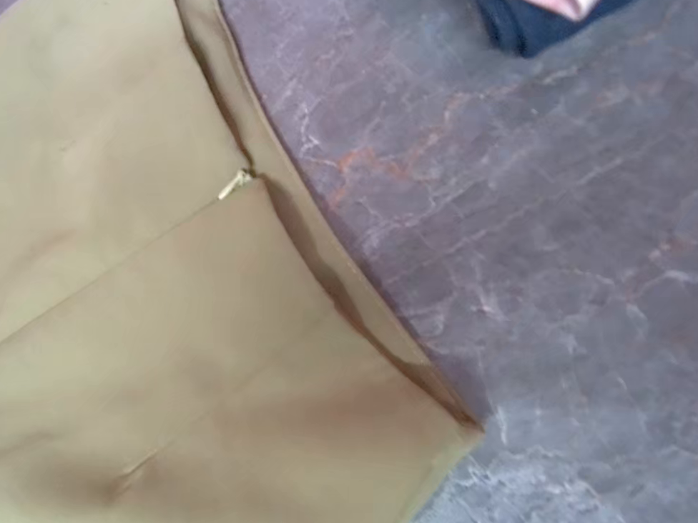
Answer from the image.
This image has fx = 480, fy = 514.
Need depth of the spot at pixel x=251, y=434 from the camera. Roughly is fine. 192 mm
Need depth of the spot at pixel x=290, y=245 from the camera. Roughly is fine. 217 mm
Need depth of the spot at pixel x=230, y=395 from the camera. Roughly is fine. 202 mm
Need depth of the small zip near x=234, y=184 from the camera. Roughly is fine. 230 mm
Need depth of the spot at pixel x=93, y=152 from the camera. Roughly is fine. 254 mm
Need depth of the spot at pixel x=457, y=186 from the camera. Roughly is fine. 211 mm
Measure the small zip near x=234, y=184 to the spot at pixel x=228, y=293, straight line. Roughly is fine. 50 mm
